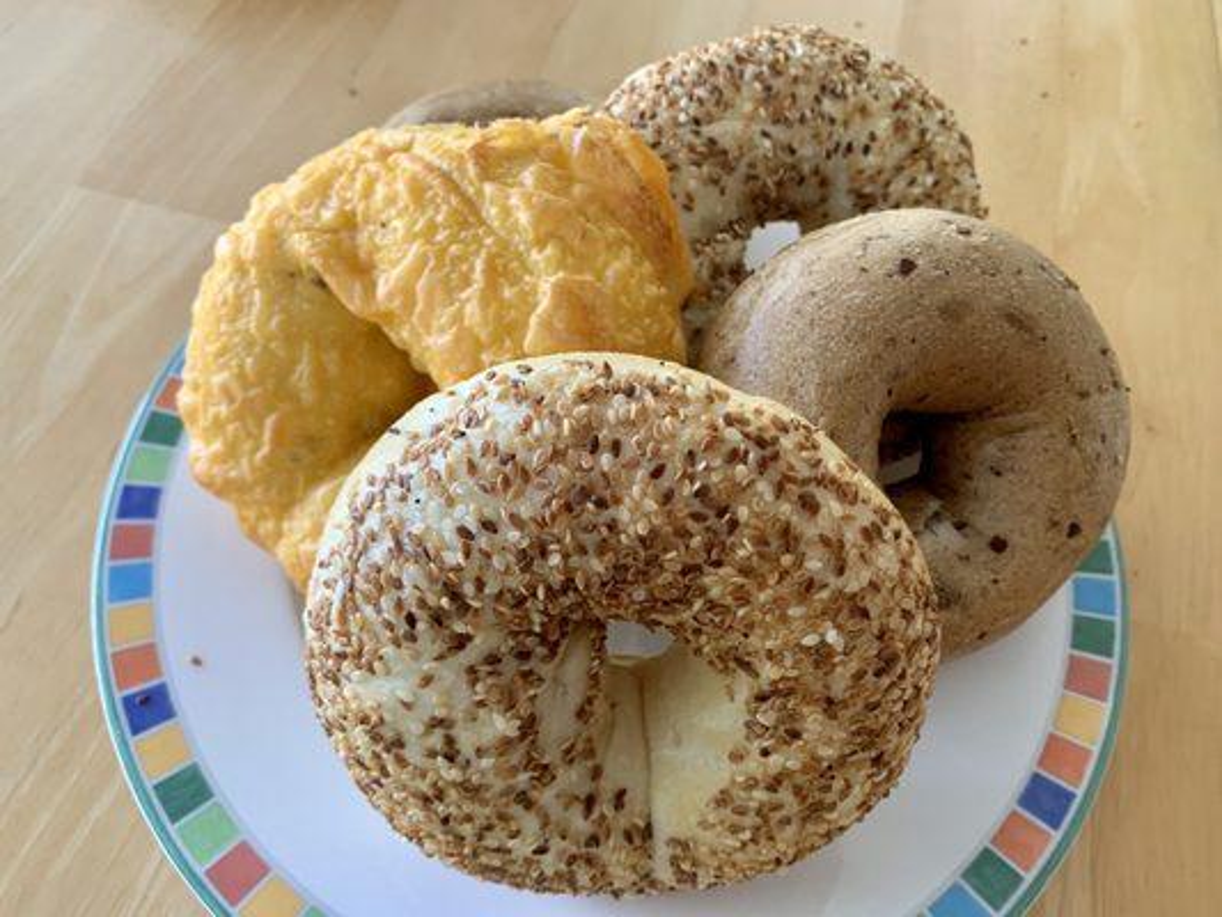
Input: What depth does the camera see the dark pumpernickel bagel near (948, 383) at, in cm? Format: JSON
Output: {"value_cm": 39.2}
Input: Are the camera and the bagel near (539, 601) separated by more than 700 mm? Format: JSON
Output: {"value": false}
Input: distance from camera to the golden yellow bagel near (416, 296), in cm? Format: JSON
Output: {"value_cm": 37.5}
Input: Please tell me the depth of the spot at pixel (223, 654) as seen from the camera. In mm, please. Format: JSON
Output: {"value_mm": 401}
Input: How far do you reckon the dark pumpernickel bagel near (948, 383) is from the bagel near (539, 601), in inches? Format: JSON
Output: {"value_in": 4.0}
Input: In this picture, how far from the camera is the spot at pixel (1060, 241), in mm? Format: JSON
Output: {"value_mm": 515}
